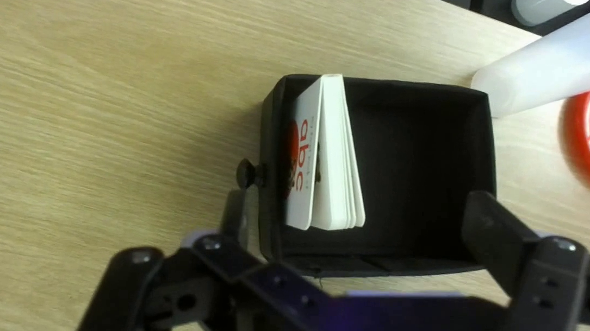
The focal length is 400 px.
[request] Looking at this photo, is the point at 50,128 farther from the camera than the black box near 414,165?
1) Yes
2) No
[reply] 2) No
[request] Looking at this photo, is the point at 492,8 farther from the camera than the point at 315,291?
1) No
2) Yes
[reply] 2) Yes
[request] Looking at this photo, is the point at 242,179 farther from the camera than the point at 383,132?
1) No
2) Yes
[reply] 1) No
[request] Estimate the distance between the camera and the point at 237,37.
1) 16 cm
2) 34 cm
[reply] 2) 34 cm
